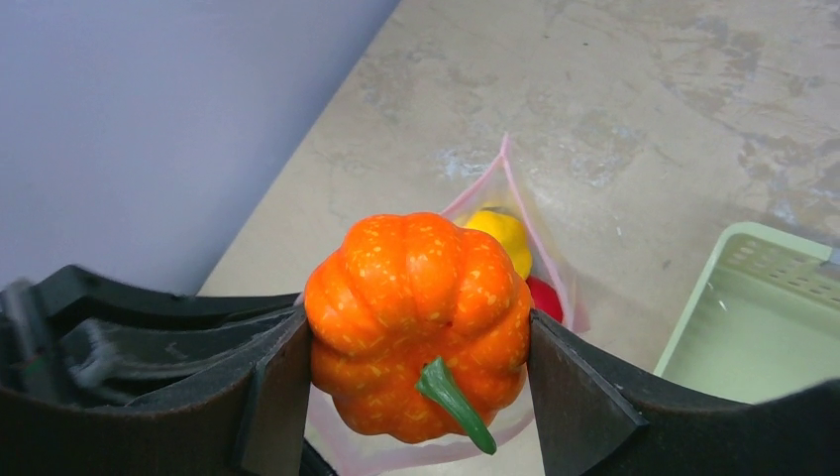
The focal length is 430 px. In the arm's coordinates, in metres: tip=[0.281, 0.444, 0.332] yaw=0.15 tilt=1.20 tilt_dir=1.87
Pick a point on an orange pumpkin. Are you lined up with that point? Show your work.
Orange pumpkin: pixel (418, 297)
Going straight down, the gripper lands at: (422, 319)
Gap right in the image ≈ 0.008 m
Gap up in the image ≈ 0.002 m
Image right, in the arm's axes = (cos(yaw), sin(yaw)) = (cos(0.15), sin(0.15)) = (0.989, 0.149)
Image up, in the arm's axes = (-sin(yaw), cos(yaw)) = (-0.149, 0.989)
Move = gap right · image right + gap up · image up = 0.008 · (0.989, 0.149) + 0.002 · (-0.149, 0.989) = (0.008, 0.003) m
New position = tip + move = (0.281, 0.444) + (0.008, 0.003) = (0.289, 0.447) m
Length of the move = √(0.008² + 0.003²) = 0.009 m
Lined up (within 0.02 m)? 0.009 < 0.02, so yes
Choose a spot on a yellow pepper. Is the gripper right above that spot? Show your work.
Yellow pepper: pixel (505, 228)
Going straight down, the gripper lands at: (422, 319)
Gap right in the image ≈ 0.005 m
Gap up in the image ≈ 0.095 m
Image right, in the arm's axes = (cos(yaw), sin(yaw)) = (cos(0.15), sin(0.15)) = (0.989, 0.149)
Image up, in the arm's axes = (-sin(yaw), cos(yaw)) = (-0.149, 0.989)
Move = gap right · image right + gap up · image up = 0.005 · (0.989, 0.149) + 0.095 · (-0.149, 0.989) = (-0.009, 0.095) m
New position = tip + move = (0.281, 0.444) + (-0.009, 0.095) = (0.272, 0.539) m
Length of the move = √((-0.009)² + 0.095²) = 0.095 m
Lined up (within 0.02 m)? 0.095 ≥ 0.02, so no
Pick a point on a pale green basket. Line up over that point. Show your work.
Pale green basket: pixel (754, 344)
Going straight down, the gripper lands at: (422, 319)
Gap right in the image ≈ 0.187 m
Gap up in the image ≈ 0.020 m, ignoring height (the point only appears below the landing spot because of the viewpoint)
Image right, in the arm's axes = (cos(yaw), sin(yaw)) = (cos(0.15), sin(0.15)) = (0.989, 0.149)
Image up, in the arm's axes = (-sin(yaw), cos(yaw)) = (-0.149, 0.989)
Move = gap right · image right + gap up · image up = 0.187 · (0.989, 0.149) + 0.020 · (-0.149, 0.989) = (0.182, 0.048) m
New position = tip + move = (0.281, 0.444) + (0.182, 0.048) = (0.463, 0.492) m
Length of the move = √(0.182² + 0.048²) = 0.188 m
Already lined up (within 0.02 m)? 0.188 ≥ 0.02, so no
